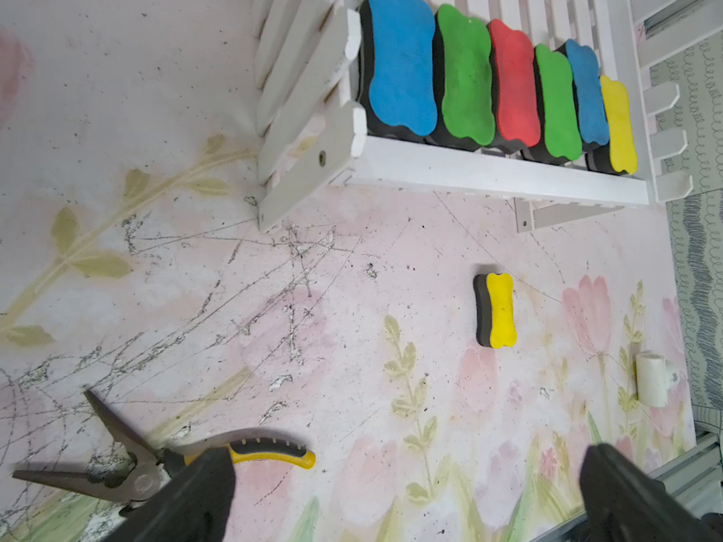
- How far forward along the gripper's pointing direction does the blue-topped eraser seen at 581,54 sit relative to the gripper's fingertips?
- 23.7 centimeters
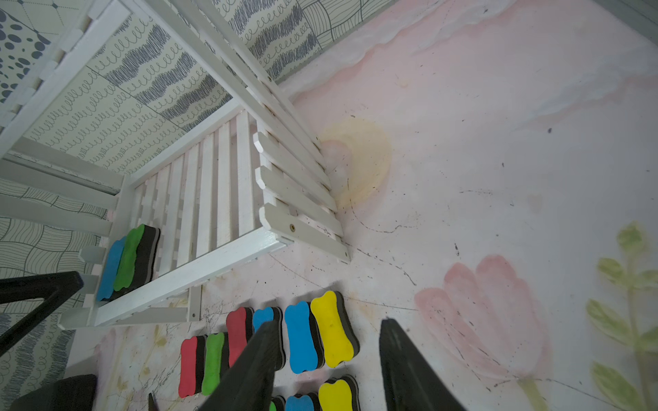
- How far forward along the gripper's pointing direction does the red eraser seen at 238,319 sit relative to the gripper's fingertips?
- 16.4 centimeters
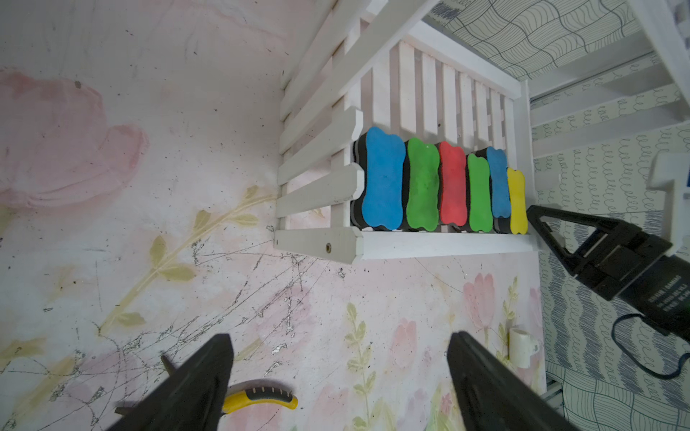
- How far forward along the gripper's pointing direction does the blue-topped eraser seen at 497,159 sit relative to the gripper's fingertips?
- 19.4 centimeters
